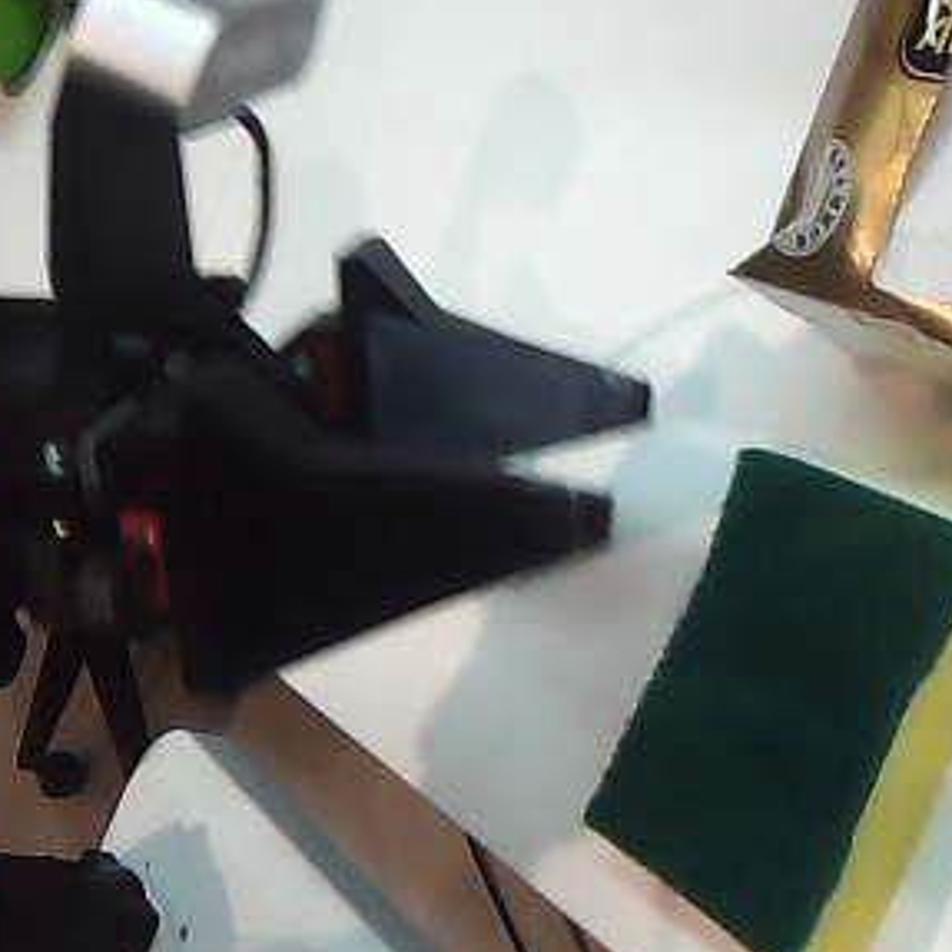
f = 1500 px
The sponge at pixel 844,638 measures 0.070 meters across.
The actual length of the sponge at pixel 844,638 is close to 0.100 meters.
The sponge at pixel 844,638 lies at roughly 0.326 meters from the camera.
